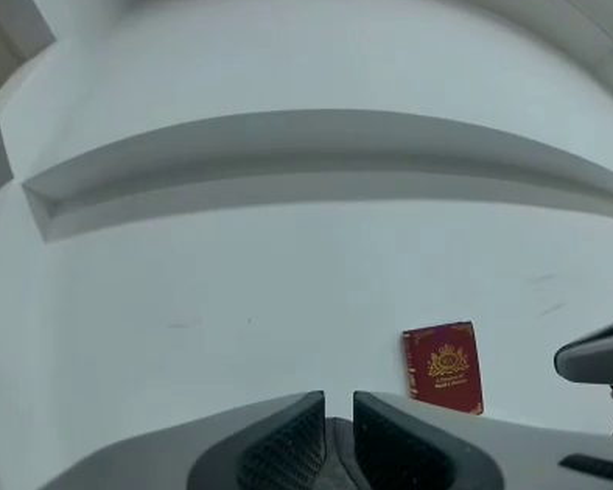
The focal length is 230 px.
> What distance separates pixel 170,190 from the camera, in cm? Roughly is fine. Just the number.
64
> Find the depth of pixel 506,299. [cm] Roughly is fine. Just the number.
51
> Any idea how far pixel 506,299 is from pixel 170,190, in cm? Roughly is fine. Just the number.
100
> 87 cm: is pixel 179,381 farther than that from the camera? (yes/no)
No
